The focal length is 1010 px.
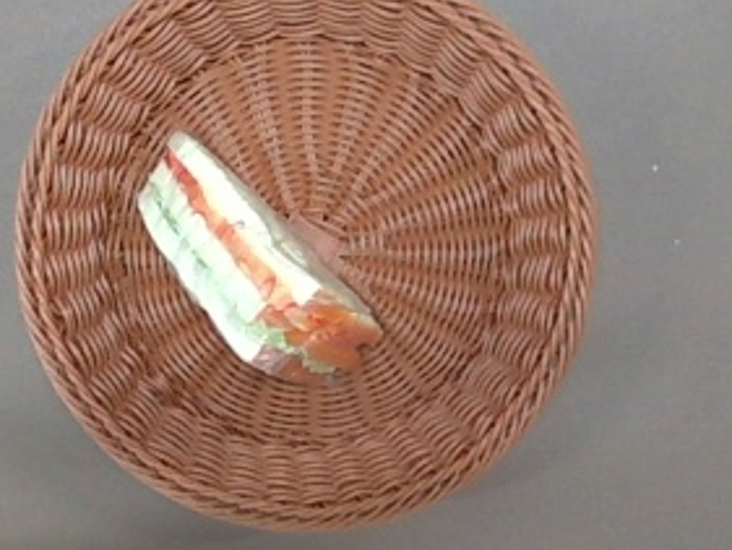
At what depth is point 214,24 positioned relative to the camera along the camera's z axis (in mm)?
523

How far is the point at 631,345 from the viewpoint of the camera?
0.587m

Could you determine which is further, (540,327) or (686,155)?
(686,155)

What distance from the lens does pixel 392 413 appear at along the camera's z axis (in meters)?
0.570

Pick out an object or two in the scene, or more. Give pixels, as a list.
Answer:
- basket [308, 235]

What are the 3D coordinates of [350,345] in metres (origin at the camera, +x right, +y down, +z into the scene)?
(-0.008, 0.036, 0.507)

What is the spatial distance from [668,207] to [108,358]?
320 millimetres

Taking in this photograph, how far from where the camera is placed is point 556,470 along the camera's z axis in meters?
0.592

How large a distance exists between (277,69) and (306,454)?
20.9 centimetres

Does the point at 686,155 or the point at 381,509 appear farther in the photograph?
the point at 686,155

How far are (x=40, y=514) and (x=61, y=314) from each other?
13.9cm

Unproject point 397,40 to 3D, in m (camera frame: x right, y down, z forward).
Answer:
(0.015, -0.119, 0.539)

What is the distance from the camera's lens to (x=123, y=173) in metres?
0.547

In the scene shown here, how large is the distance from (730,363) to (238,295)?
0.301 meters

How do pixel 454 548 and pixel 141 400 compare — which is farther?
pixel 454 548

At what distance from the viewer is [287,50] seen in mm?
547

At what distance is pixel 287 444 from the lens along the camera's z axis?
564 mm

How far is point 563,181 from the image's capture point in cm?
52.0
